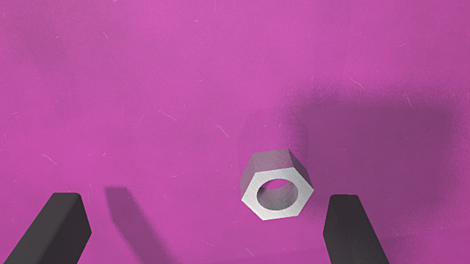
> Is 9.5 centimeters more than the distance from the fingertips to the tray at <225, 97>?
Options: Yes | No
Yes
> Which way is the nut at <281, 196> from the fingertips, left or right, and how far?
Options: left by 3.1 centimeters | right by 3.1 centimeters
right by 3.1 centimeters
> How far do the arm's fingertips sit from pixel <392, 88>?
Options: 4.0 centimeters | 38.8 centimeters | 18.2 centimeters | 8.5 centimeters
8.5 centimeters
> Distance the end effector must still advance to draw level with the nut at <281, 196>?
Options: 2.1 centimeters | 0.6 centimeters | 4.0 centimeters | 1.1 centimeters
2.1 centimeters
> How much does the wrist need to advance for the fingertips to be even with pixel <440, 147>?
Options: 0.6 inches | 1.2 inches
1.2 inches
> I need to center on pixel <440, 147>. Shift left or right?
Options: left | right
right
